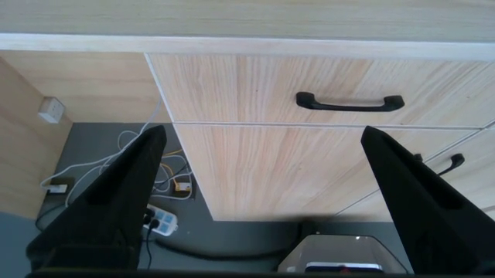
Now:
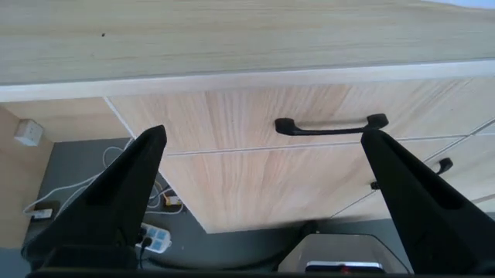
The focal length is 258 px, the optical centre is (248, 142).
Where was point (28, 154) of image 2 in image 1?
[49, 130]
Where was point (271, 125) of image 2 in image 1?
[292, 99]
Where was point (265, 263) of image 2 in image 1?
[268, 255]
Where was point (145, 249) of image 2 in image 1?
[152, 230]
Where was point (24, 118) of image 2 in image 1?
[48, 96]
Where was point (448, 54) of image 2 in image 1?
[468, 35]
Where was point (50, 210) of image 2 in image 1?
[65, 186]
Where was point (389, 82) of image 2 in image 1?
[409, 60]
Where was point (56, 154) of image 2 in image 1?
[74, 134]
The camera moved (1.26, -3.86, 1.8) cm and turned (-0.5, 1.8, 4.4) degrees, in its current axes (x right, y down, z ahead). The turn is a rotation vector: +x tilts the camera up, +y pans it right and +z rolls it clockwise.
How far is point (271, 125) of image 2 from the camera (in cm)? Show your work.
Same point in image 1: (292, 99)
Lens distortion: small
With the camera's turn undone = (292, 99) rotated by (0.5, -1.8, -4.4) degrees = (280, 94)
Shift in y = 94 − 125 = -31 px
Pixels from centre = 94 − 142 = -48 px
Depth = (focal length × move down − pixels from centre × move ahead) / shift = (258 × (-3.86) − (-48) × 1.8) / (-31) = (-995.88 − (-86.4)) / (-31) = -909.48 / (-31) = 29.3 cm
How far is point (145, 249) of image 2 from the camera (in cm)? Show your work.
Same point in image 1: (152, 230)
Lens distortion: small
With the camera's turn undone = (152, 230) rotated by (0.5, -1.8, -4.4) degrees = (150, 236)
Shift in y = 236 − 249 = -13 px
Pixels from centre = 236 − 142 = 94 px
Depth = (focal length × move down − pixels from centre × move ahead) / shift = (258 × (-3.86) − 94 × 1.8) / (-13) = (-995.88 − 169.2) / (-13) = -1165.08 / (-13) = 89.6 cm
